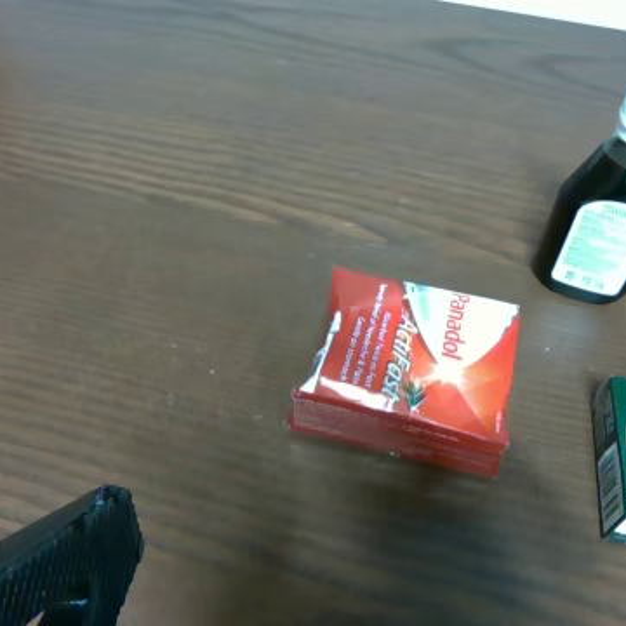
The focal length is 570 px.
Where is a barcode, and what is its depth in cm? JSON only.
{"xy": [609, 459], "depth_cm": 22.4}
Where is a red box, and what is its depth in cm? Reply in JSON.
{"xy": [406, 392], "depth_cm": 21.6}
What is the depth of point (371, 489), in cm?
22.3
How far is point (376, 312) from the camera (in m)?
0.236
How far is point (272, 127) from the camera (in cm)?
37.6
